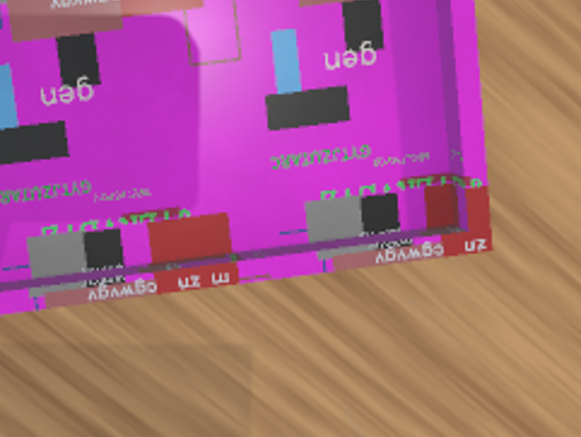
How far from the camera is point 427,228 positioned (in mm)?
283

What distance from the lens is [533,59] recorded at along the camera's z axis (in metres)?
0.28

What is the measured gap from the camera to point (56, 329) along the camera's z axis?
10.72 inches

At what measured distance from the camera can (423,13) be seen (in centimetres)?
27.3

